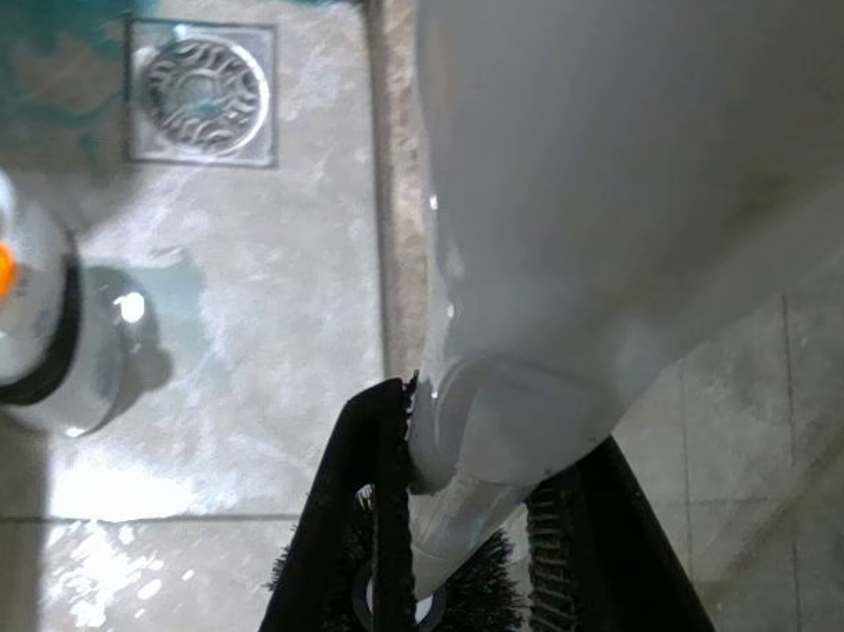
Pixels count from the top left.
**width of the floor drain @ (199,75)? Answer in centimeters. No need to be exact. Say it as you would aloud.**
nine centimetres

**Where along the depth axis is the floor drain @ (199,75), counting from the camera? Answer in centimeters. No need to be exact. Say it as you would aloud.**
sixty-one centimetres

